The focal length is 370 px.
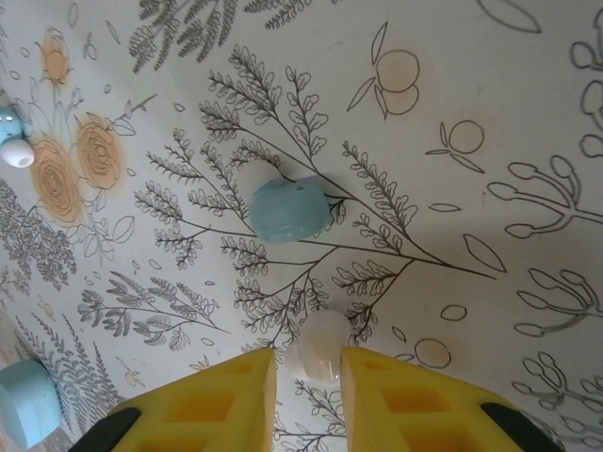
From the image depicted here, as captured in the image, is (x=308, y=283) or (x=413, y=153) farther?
(x=308, y=283)

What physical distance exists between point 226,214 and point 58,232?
0.115 m

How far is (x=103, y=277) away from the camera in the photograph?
0.171 metres

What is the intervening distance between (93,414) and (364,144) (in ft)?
0.807

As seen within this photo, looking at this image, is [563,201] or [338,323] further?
[338,323]

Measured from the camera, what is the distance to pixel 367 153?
0.289 feet

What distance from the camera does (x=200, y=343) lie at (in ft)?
0.481

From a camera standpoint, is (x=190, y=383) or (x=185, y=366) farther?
(x=185, y=366)

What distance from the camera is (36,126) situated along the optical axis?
162 millimetres

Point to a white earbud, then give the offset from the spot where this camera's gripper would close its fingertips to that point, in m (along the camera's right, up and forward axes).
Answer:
(320, 347), offset (0.004, 0.001, 0.011)

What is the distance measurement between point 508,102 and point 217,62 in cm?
7.5

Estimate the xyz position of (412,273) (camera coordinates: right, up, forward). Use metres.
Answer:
(0.027, -0.012, 0.091)

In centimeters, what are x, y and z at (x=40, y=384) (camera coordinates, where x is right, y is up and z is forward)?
(-17.3, -10.4, 23.8)

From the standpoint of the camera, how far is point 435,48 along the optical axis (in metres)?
0.074

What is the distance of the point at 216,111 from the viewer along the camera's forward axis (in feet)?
0.353

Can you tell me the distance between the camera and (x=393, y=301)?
0.096 metres

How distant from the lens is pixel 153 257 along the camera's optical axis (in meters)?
0.145

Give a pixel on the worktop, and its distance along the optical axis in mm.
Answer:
(510, 169), 74 mm

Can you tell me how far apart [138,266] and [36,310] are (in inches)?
5.00
